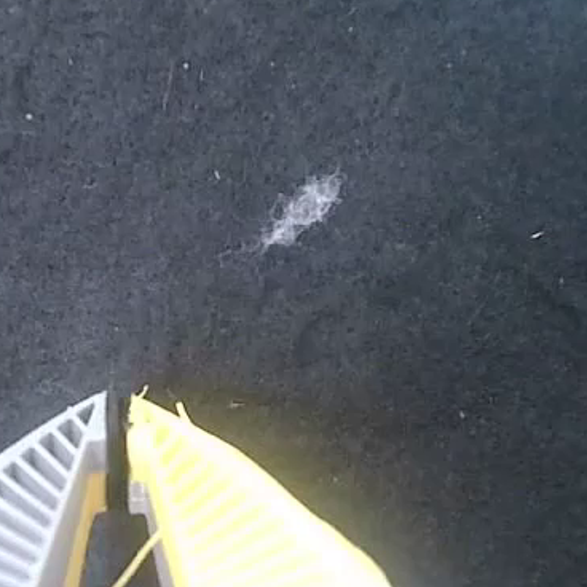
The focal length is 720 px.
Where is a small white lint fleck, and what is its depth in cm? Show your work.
Pixel: (303, 211)
Edges: (263, 246), (341, 175)
Apparent size = sqrt((341 - 263)^2 + (246 - 175)^2) = 105 px
Actual size: about 2.0 cm
Depth = focal length * actual size / apparent size = 720 * 2.0 / 105 = 13.7 cm
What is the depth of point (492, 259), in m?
0.136
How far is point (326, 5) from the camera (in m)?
0.137
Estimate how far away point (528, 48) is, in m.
0.137
